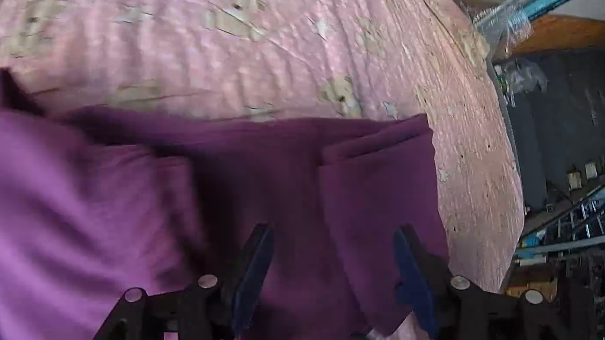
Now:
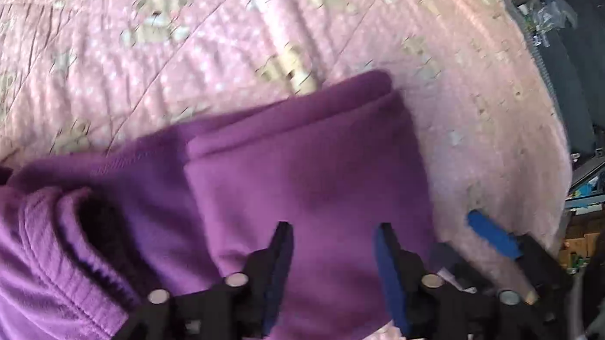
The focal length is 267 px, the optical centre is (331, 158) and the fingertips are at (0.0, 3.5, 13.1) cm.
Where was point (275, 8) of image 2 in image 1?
[334, 39]
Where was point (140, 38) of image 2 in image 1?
[221, 25]
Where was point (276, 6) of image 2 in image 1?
[334, 37]
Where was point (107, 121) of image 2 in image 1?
[184, 93]
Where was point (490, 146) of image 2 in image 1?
[465, 185]
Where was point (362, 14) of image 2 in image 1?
[389, 59]
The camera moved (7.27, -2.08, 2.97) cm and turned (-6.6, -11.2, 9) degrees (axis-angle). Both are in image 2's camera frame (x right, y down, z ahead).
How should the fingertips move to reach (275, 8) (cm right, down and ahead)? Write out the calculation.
Match in image 1: (334, 39)
Lens distortion: significant, but it mostly cancels in the depth
Corrected for the turn = (334, 39) rotated by (6.6, 11.2, -9) degrees = (366, -5)
Disparity in x = 366 - 275 = 91 px
Pixels from centre = 366 - 331 = 35 px
Depth = (focal length * move right - pixels from centre * move ahead) / disparity = (267 * 7.27 - 35 * 2.97) / 91 = (1941.09 - 103.95) / 91 = 1837.14 / 91 = 20.2 cm
Right of the camera ≈ -4.9 cm
Down from the camera ≈ -13.1 cm
From the fingertips = (right, down, depth) - fingertips = (-4.9, -13.1, 20.2) - (0.0, 3.5, 13.1) = (-4.9, -16.6, 7.1) cm
Would the fingertips close on that exact spot? no
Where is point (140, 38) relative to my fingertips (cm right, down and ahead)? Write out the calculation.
Match in image 1: (221, 25)
Lens distortion: too large to triangulate
Depth by eye ≈ 14.0 cm
Right of the camera ≈ -13.8 cm
Down from the camera ≈ -8.6 cm
From the fingertips = (right, down, depth) - fingertips = (-13.8, -8.6, 14.0) - (0.0, 3.5, 13.1) = (-13.8, -12.1, 0.9) cm
Would the fingertips close on that exact spot? no
